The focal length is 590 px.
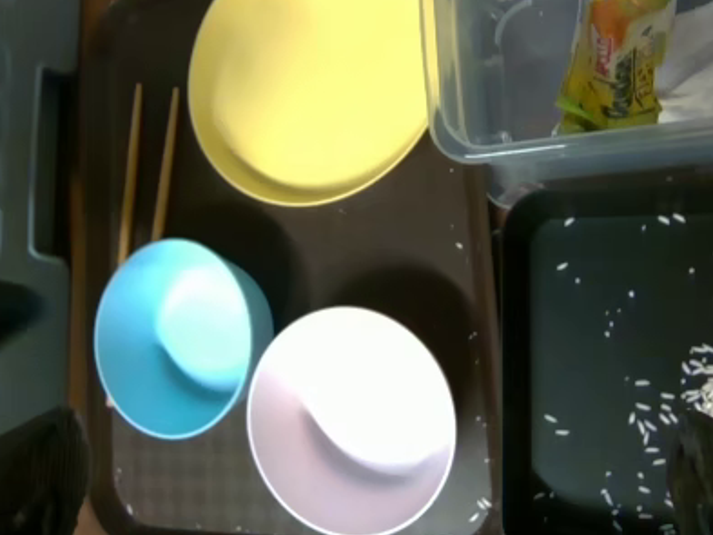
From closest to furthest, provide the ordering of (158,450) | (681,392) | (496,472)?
(681,392)
(496,472)
(158,450)

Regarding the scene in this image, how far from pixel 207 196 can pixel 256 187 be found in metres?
0.047

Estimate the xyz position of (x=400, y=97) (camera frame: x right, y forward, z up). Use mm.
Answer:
(27, 359, 105)

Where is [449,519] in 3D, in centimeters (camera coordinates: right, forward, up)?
(5.2, 33.3, -14.1)

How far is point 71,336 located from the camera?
45.7 cm

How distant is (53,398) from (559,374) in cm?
36.1

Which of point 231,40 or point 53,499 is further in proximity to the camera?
point 231,40

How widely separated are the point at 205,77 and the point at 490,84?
19.8 centimetres

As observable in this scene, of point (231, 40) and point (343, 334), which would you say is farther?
point (231, 40)

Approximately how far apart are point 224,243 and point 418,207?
139 millimetres

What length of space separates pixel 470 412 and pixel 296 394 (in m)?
0.103

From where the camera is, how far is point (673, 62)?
0.919ft

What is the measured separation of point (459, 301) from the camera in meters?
0.340

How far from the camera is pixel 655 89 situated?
24.2 cm

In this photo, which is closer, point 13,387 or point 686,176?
point 686,176

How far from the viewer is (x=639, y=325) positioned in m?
0.302

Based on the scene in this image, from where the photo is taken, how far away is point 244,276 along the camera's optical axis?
35.8 centimetres

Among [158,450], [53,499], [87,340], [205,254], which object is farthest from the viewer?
[87,340]

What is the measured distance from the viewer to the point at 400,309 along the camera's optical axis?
35.4 cm

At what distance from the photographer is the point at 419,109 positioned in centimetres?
35.3

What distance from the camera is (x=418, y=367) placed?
338 millimetres

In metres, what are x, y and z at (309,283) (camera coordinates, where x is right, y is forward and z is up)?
(-0.030, 0.379, -0.010)
